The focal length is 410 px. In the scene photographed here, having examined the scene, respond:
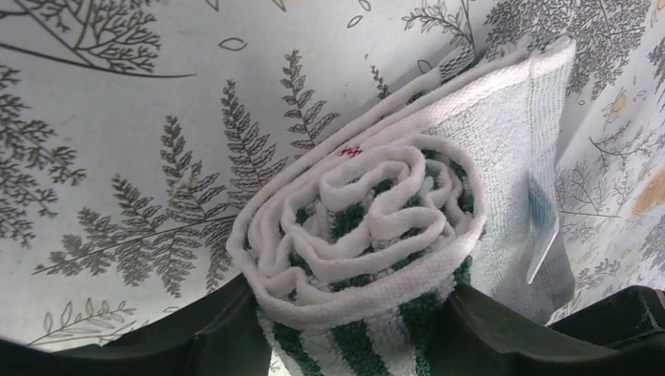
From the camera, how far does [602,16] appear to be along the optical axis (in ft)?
0.586

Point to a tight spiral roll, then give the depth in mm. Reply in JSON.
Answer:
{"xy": [370, 204], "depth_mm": 111}

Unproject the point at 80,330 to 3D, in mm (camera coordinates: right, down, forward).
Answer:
(-76, 43, 125)

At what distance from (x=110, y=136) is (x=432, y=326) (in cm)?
9.8

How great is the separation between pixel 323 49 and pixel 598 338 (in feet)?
0.560

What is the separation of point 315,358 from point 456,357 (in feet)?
0.127

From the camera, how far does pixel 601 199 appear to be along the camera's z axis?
28.0 centimetres

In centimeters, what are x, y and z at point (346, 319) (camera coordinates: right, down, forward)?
(0.4, 3.2, 9.9)

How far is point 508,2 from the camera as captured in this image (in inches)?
5.80

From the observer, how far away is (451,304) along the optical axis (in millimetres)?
96

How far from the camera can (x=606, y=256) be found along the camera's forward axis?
1.141ft

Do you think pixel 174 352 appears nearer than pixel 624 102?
Yes

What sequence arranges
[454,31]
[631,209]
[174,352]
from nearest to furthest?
[174,352] → [454,31] → [631,209]

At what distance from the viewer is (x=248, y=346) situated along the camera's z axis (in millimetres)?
103

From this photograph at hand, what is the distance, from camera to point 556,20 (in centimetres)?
16.5

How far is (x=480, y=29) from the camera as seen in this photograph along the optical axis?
147 mm

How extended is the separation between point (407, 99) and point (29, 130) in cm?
10.5

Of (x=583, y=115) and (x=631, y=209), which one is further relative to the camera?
(x=631, y=209)
